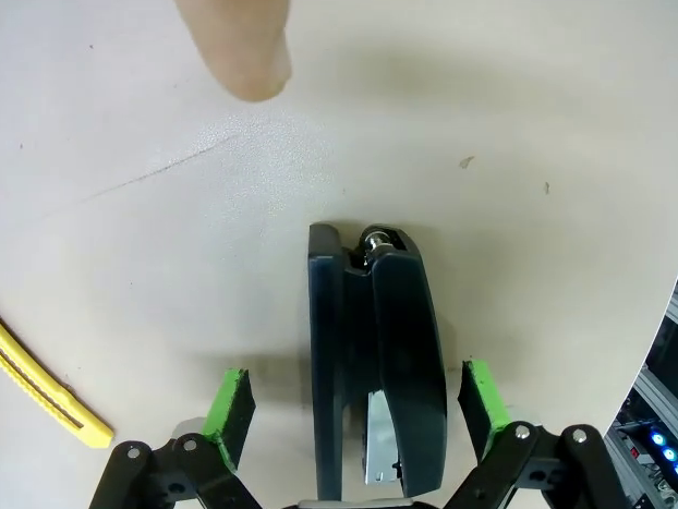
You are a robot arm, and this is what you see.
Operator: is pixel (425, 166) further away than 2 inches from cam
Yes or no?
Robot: Yes
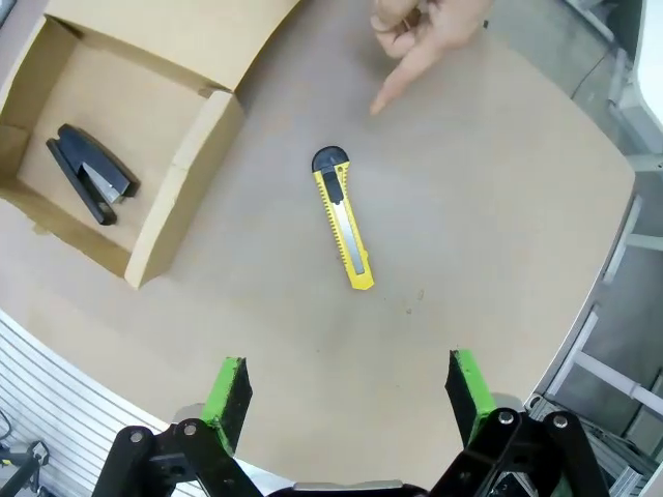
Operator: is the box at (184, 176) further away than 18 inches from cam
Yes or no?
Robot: No
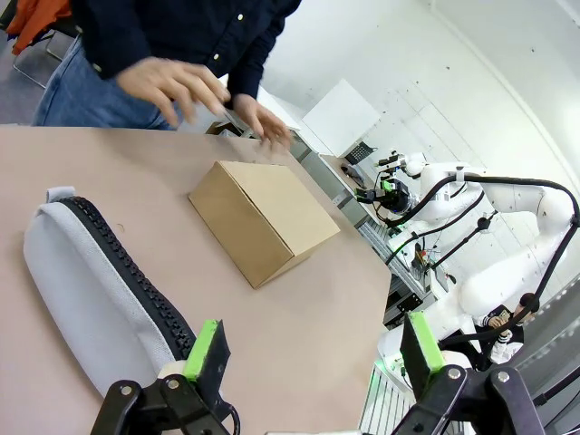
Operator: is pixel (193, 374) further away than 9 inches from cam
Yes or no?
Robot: No
